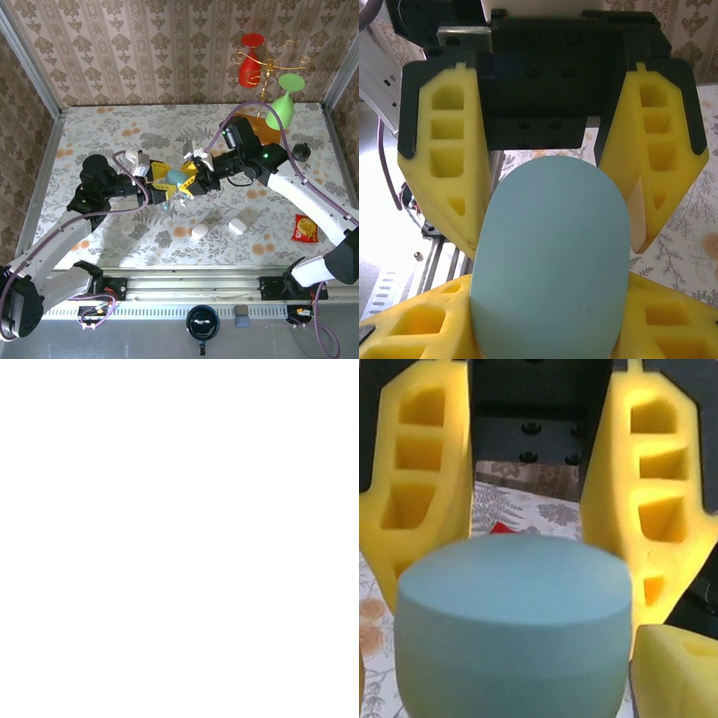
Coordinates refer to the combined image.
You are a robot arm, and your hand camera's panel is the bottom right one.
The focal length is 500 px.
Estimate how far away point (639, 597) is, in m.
0.10
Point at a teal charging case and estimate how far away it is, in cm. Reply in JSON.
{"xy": [514, 643], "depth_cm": 6.7}
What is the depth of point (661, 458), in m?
0.11
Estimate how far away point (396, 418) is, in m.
0.11
